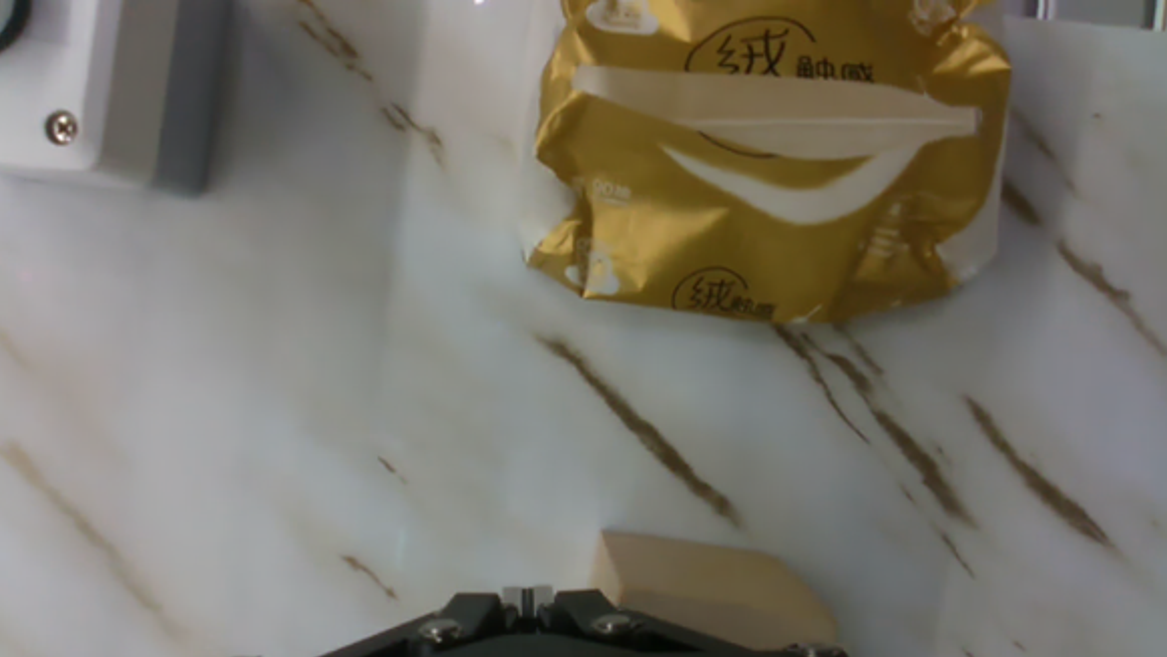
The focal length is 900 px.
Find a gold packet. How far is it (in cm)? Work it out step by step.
Pixel: (768, 149)
Edge pixels: (531, 161), (999, 161)
Size in pixels = 999 - 531 = 468 px
Real size ~ 12.7 cm
Depth = focal length * real size / size in pixels = 900 * 12.7 / 468 = 24.4 cm
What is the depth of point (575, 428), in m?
0.296
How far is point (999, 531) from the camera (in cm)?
30.3
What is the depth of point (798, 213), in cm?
24.1
